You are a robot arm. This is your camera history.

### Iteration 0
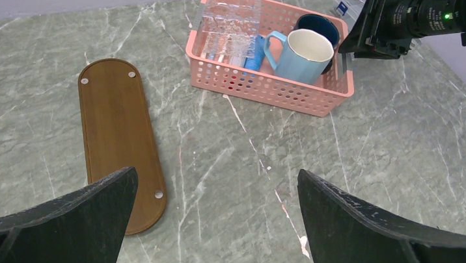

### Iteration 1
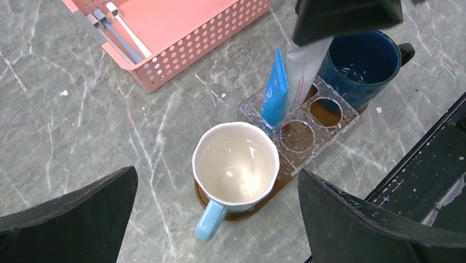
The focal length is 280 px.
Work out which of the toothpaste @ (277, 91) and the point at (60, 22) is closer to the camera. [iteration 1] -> toothpaste @ (277, 91)
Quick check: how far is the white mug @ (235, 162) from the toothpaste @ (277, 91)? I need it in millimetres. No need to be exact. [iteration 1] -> 105
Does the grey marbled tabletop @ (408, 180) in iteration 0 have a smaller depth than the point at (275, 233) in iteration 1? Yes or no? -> no
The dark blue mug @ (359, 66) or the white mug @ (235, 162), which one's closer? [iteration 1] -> white mug
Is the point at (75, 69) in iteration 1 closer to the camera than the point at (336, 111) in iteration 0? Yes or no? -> yes
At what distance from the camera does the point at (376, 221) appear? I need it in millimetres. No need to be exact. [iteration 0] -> 79
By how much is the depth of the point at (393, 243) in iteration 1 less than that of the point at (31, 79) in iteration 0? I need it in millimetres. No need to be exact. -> 410
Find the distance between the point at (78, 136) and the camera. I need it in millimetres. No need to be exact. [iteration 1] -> 424
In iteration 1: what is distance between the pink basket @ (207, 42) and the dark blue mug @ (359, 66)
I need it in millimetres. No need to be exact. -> 233
